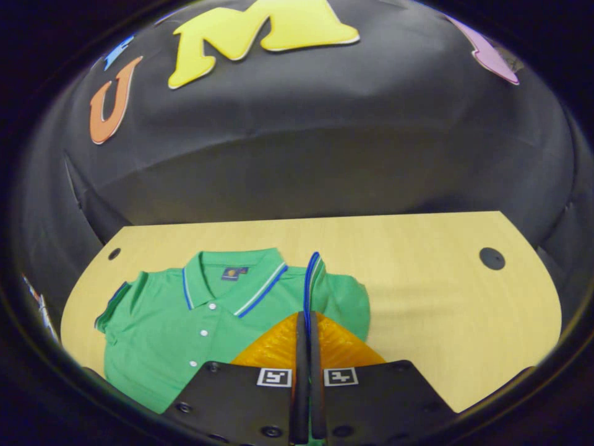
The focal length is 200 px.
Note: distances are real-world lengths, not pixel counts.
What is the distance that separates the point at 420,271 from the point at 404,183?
0.561ft

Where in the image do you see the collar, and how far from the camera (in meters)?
[234, 279], 0.267 meters

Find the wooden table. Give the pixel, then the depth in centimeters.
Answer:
(435, 291), 19.2 centimeters

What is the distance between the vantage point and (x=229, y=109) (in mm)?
258

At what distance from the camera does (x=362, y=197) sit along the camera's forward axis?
33.5 cm

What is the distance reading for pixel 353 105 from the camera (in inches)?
9.04

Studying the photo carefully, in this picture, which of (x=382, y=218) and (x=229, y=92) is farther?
(x=382, y=218)

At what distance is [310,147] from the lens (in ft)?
0.941

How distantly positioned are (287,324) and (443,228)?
32.8cm

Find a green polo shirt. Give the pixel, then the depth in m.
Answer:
[175, 322], 0.196 m

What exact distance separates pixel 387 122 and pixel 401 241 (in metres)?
0.212

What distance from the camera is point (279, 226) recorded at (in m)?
0.374

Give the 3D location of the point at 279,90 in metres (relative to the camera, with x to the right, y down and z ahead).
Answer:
(-0.029, -0.222, 0.230)

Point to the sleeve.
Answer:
(318, 272)

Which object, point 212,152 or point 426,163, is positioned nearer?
point 426,163

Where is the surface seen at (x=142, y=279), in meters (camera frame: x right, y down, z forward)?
(-0.291, 0.116, 0.269)

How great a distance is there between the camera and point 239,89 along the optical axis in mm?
234

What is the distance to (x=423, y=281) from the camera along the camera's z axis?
8.31 inches

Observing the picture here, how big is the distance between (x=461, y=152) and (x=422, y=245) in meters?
0.203

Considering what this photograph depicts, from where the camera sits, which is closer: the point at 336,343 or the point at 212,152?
the point at 336,343

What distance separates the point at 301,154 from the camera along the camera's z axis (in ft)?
0.976
